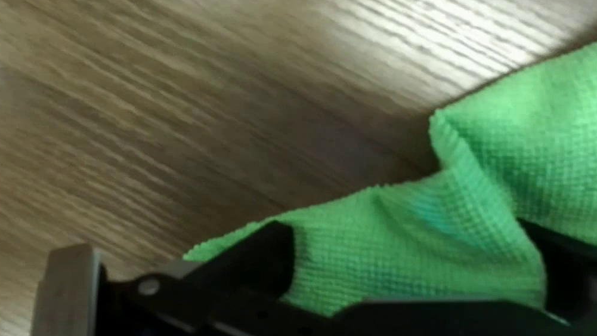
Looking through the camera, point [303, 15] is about 14.1 centimeters away.
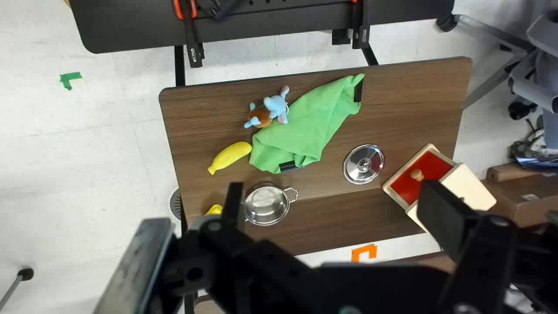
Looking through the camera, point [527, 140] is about 161.1 centimeters away.
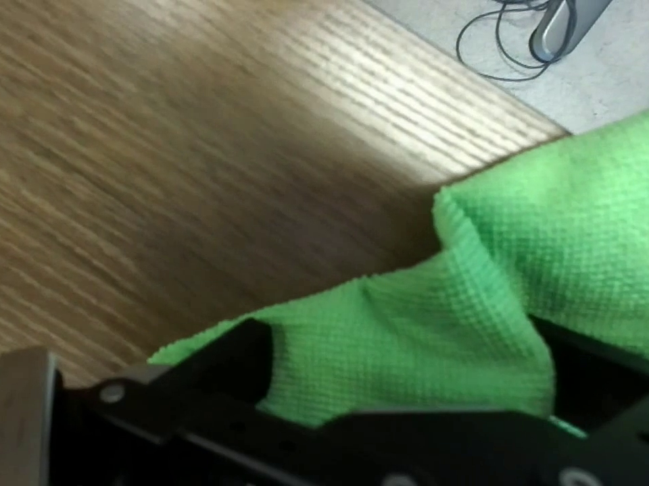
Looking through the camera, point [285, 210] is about 14.4 centimeters away.
